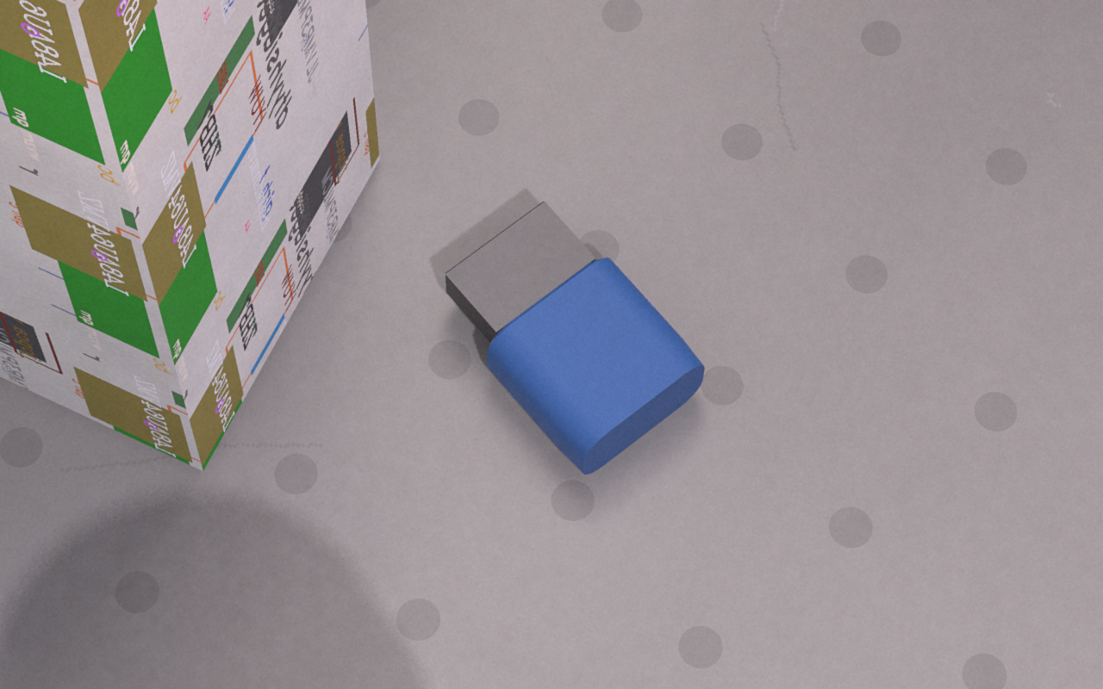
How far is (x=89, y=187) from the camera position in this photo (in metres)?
0.403

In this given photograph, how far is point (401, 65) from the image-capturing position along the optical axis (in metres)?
0.527

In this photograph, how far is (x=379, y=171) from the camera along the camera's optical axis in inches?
20.43

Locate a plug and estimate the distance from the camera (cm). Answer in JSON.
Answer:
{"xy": [573, 338], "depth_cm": 49.1}

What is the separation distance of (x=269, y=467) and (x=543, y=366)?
49mm

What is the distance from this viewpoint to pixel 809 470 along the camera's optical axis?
0.498m

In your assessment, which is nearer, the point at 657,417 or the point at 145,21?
the point at 145,21

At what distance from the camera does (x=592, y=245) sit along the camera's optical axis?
51.4 cm

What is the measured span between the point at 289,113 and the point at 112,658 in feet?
0.315

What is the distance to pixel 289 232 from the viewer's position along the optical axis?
48.4 cm

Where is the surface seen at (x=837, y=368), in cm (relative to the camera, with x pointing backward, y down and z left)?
(-50.6, 0.4, -4.8)

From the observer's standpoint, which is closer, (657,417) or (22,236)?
(22,236)

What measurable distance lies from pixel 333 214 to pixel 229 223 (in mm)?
57

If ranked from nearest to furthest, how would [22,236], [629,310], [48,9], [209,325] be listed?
[48,9]
[22,236]
[209,325]
[629,310]

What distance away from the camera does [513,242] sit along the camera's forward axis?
1.636 feet

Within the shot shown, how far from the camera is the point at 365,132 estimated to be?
0.502 metres

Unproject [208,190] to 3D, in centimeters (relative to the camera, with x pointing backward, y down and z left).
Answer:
(-43.2, -2.2, 5.0)

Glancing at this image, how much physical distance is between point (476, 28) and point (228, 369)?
8.5 centimetres
